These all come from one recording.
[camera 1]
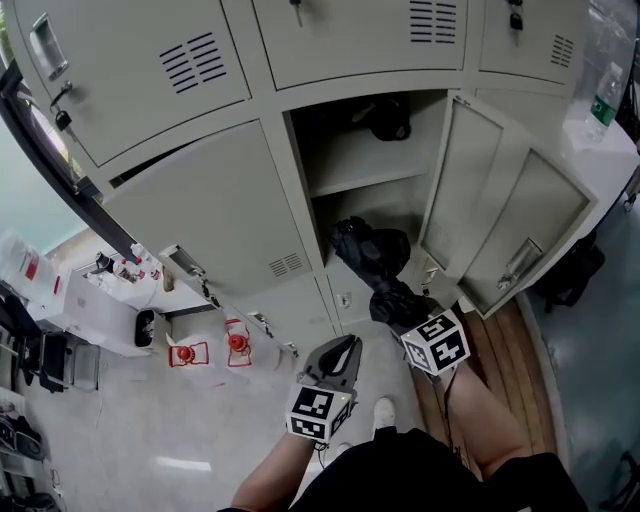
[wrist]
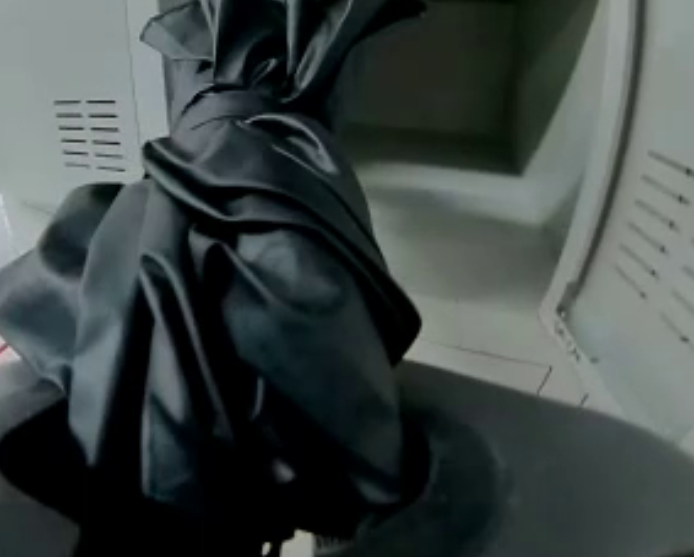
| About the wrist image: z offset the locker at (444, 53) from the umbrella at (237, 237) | 0.385 m |
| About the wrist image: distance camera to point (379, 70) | 0.507 m |
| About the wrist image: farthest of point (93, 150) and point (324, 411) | point (93, 150) |
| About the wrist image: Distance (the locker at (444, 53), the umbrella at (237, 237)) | 0.517 m |
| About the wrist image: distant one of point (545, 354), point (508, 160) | point (508, 160) |
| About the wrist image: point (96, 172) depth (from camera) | 0.239 m |
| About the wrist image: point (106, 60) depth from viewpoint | 0.185 m |
